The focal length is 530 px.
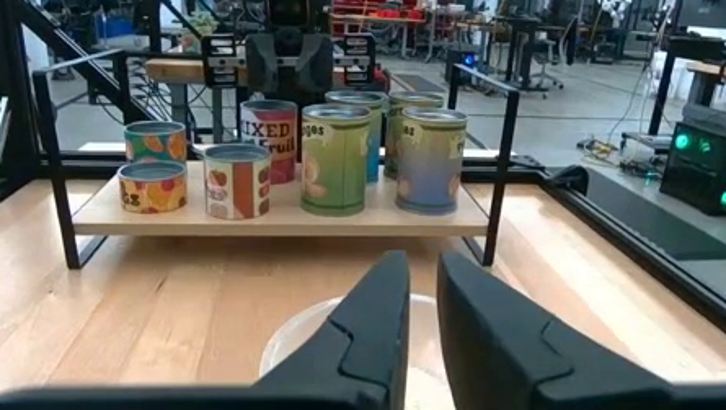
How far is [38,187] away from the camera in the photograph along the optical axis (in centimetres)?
69.1

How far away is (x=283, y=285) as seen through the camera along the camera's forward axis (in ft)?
1.58

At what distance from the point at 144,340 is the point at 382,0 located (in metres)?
4.87

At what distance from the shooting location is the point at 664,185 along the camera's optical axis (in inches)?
156.46

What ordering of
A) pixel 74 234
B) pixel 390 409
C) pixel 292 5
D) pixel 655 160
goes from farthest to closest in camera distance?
1. pixel 655 160
2. pixel 292 5
3. pixel 74 234
4. pixel 390 409

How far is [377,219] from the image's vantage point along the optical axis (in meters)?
0.52

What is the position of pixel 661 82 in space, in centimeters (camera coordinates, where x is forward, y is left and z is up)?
(448.6, -263.1, 107.8)

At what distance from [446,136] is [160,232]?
287 mm

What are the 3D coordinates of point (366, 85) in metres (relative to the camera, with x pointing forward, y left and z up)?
(0.605, -0.004, 0.138)

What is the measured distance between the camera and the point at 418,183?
53.8 cm

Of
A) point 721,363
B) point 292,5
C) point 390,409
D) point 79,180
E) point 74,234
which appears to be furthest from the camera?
point 79,180

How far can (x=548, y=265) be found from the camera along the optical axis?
0.54m

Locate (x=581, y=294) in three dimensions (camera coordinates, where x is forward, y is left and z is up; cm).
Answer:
(48.7, -20.5, -8.4)

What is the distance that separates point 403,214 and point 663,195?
4.05 metres

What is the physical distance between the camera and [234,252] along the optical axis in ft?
1.75

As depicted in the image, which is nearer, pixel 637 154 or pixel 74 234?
pixel 74 234

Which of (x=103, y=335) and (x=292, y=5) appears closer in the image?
(x=103, y=335)

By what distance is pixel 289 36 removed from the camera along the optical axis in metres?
0.56

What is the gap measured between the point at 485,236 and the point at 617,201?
3.69 m

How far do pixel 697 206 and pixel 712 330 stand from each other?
12.905ft

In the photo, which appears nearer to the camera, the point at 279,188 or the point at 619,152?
the point at 279,188

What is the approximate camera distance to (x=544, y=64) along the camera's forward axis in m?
5.08

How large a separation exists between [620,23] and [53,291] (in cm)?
558.7
